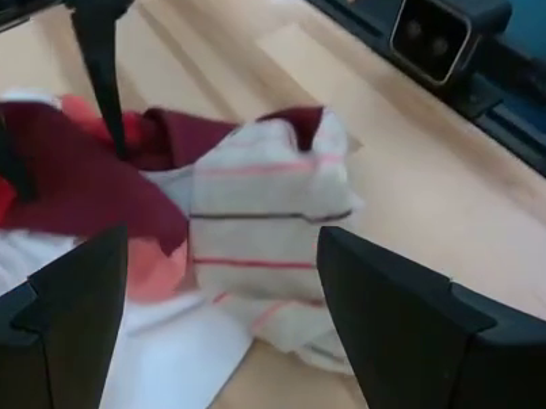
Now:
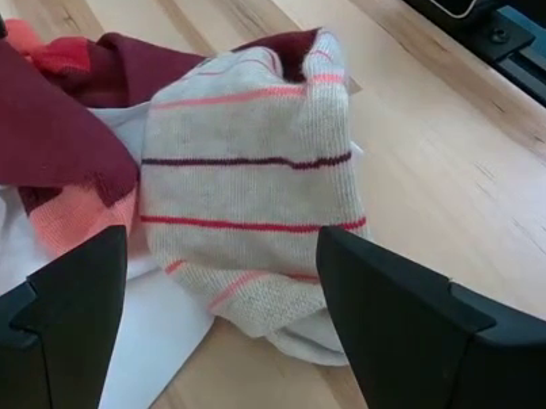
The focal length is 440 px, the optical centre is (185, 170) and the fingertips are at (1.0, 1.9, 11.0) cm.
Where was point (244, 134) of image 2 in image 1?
[270, 194]
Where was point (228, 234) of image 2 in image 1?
[262, 272]
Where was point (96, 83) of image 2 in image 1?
[145, 149]
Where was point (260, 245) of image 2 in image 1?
[288, 280]
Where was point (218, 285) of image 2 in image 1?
[256, 311]
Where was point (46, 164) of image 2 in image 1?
[114, 220]
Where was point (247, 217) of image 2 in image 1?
[276, 258]
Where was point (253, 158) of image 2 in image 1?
[279, 213]
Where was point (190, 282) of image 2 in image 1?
[233, 310]
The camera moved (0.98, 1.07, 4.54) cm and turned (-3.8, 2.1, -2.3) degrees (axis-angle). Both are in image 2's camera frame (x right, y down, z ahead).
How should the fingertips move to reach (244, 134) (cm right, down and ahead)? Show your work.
In image 1: (270, 194)
Lens distortion: small
With the camera's turn undone = (270, 194) rotated by (3.8, -2.1, 2.3) degrees = (253, 168)
Parallax in y = 168 - 134 = 34 px
Pixels from centre = 168 - 170 = -2 px
Depth = (focal length * move down - pixels from centre * move ahead) / parallax = (440 * 1.07 - (-2) * 4.54) / 34 = (470.8 - (-9.08)) / 34 = 479.88 / 34 = 14.1 cm
Right of the camera = (x - centre x) * depth / focal length = (244 - 185) * 14.1 / 440 = 1.9 cm
Down from the camera = (y - centre y) * depth / focal length = (134 - 170) * 14.1 / 440 = -1.2 cm
From the fingertips = (right, down, depth) - fingertips = (1.9, -1.2, 14.1) - (1.0, 1.9, 11.0) = (0.9, -3.1, 3.1) cm
Between the fingers? no
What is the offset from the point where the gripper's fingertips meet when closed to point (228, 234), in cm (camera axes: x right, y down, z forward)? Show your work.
In image 1: (262, 272)
Lens distortion: small
With the camera's turn undone = (262, 272) rotated by (3.8, -2.1, 2.3) degrees = (241, 244)
Parallax in x = 241 - 228 = 13 px
Pixels from centre = 241 - 185 = 56 px
Depth = (focal length * move right - pixels from centre * move ahead) / parallax = (440 * 0.98 - 56 * 4.54) / 13 = (431.2 - 254.24) / 13 = 176.96 / 13 = 13.6 cm
Right of the camera = (x - centre x) * depth / focal length = (228 - 185) * 13.6 / 440 = 1.3 cm
Down from the camera = (y - centre y) * depth / focal length = (234 - 170) * 13.6 / 440 = 2.0 cm
From the fingertips = (right, down, depth) - fingertips = (1.3, 2.0, 13.6) - (1.0, 1.9, 11.0) = (0.3, 0.1, 2.6) cm
Between the fingers? no
